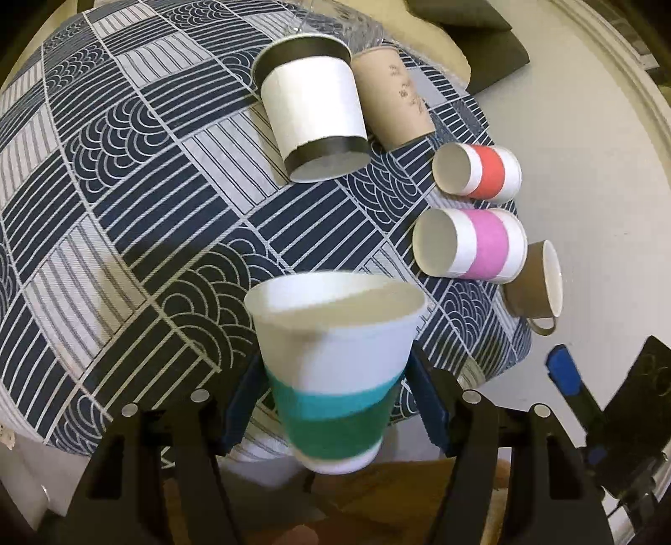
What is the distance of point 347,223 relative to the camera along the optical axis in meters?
0.19

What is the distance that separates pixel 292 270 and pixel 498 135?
34.12 inches

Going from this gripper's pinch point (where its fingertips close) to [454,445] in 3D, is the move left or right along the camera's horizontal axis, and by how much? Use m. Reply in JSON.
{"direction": "right", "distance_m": 0.036}

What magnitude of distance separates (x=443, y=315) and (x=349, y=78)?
0.20 metres

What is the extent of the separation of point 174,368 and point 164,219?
87 millimetres

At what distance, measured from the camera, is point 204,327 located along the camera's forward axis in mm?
131

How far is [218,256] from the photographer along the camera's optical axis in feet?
0.46

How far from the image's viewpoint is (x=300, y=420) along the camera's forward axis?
90 millimetres

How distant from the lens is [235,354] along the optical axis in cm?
13.8

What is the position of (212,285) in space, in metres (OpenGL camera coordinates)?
(-0.072, -0.003, -0.137)

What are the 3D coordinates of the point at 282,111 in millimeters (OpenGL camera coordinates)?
(-33, 102, -129)

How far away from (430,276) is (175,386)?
212 millimetres

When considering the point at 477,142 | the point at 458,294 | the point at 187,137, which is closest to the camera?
the point at 187,137

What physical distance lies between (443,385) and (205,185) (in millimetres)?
167

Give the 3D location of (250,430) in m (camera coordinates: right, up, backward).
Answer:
(-0.053, -0.092, -0.133)

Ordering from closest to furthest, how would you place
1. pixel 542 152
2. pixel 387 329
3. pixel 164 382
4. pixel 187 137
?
pixel 387 329 → pixel 164 382 → pixel 187 137 → pixel 542 152

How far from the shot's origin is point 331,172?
0.17m

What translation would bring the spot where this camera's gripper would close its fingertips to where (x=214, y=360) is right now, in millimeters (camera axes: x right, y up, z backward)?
(-69, -11, -1)

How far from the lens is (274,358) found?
91 millimetres

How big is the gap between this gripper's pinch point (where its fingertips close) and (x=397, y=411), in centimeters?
9.8

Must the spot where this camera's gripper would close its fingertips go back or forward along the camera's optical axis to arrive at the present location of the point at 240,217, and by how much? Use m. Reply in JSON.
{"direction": "forward", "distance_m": 0.020}

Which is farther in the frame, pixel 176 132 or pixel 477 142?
pixel 477 142

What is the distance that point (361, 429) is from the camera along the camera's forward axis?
0.294ft

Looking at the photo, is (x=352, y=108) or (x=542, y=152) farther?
(x=542, y=152)

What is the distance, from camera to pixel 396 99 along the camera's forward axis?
0.17m

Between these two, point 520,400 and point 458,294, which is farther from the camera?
point 520,400

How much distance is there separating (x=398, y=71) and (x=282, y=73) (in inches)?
4.15
